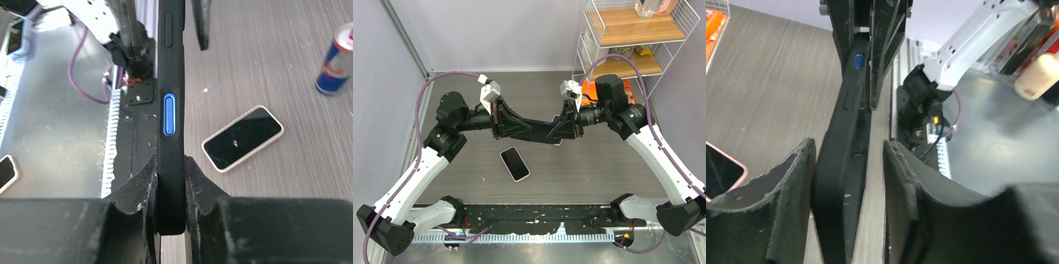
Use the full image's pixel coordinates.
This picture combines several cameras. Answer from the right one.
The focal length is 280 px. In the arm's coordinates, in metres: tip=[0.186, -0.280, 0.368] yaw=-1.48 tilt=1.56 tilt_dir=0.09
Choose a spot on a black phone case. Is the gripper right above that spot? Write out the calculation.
Black phone case: at (842, 180)
Going straight down, the gripper lands at: (852, 144)
Gap right in the image ≈ -0.007 m
Gap up in the image ≈ -0.030 m
Image right, in the arm's axes = (cos(yaw), sin(yaw)) = (cos(-1.48), sin(-1.48)) = (0.091, -0.996)
Image up, in the arm's axes = (-sin(yaw), cos(yaw)) = (0.996, 0.091)
Move = gap right × image right + gap up × image up = -0.007 × (0.091, -0.996) + (-0.030) × (0.996, 0.091) = (-0.031, 0.004) m
New position = tip + move = (0.186, -0.280) + (-0.031, 0.004) = (0.155, -0.276) m
Distance to move = √((-0.031)² + 0.004²) = 0.031 m
Lined up (within 0.02 m)? 0.031 ≥ 0.02, so no
